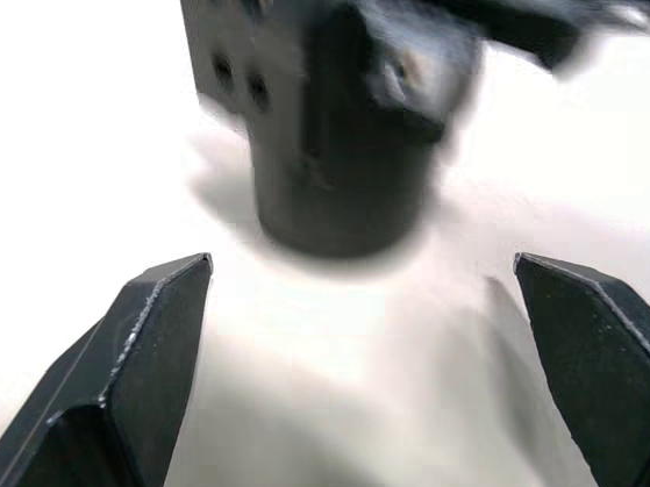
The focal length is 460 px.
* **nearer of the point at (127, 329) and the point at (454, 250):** The point at (127, 329).
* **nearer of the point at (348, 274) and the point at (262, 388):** The point at (262, 388).
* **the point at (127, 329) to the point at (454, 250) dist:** 0.089 meters.
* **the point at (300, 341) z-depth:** 0.107 meters.
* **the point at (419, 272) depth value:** 0.121 meters.
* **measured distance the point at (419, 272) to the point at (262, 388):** 0.050 meters.
